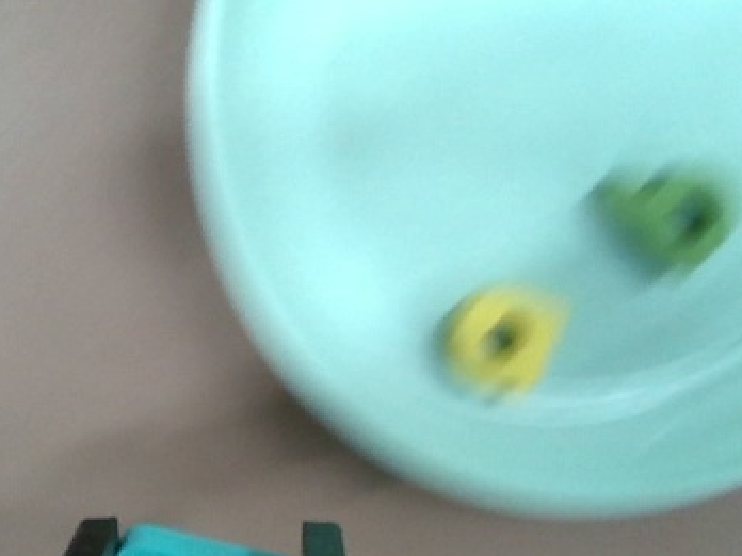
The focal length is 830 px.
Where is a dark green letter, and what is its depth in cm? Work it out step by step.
Location: (668, 216)
Endpoints: (630, 244), (696, 178)
Apparent size = √((696 - 630)² + (244 - 178)²) = 93 px
True size ≈ 2.3 cm
Depth = focal length × true size / apparent size = 830 × 2.3 / 93 = 20.5 cm
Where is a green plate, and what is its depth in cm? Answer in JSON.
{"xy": [476, 13], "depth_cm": 19.8}
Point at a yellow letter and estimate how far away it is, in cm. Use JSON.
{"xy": [502, 337], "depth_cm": 21.2}
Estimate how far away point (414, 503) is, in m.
0.23
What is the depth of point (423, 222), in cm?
20.6
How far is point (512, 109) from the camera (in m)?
0.20
